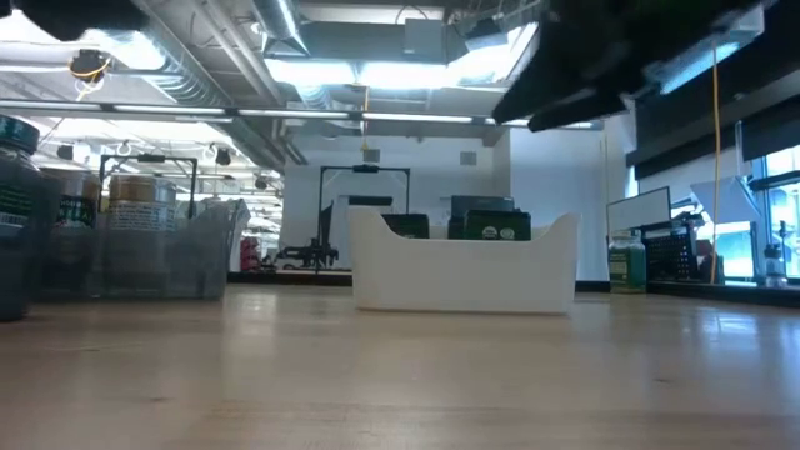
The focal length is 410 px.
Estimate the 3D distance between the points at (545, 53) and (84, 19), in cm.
30.2
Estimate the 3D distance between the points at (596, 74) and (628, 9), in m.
0.066
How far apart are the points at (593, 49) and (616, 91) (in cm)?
13.9
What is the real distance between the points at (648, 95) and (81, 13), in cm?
40.9
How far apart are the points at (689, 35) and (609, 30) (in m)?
0.085
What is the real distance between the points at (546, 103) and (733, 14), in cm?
11.2
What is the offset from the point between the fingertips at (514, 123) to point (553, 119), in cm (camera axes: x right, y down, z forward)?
3.7, -0.7, 1.3
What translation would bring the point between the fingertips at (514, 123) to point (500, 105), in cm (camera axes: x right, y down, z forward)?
-2.0, -0.4, -3.5
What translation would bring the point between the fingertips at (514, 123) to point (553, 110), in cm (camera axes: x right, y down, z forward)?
3.7, -1.4, 1.3
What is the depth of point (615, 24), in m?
0.206
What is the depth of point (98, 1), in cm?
26.6
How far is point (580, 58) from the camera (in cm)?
21.6
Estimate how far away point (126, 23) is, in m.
0.265
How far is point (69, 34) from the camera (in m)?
0.309
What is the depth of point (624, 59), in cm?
22.7
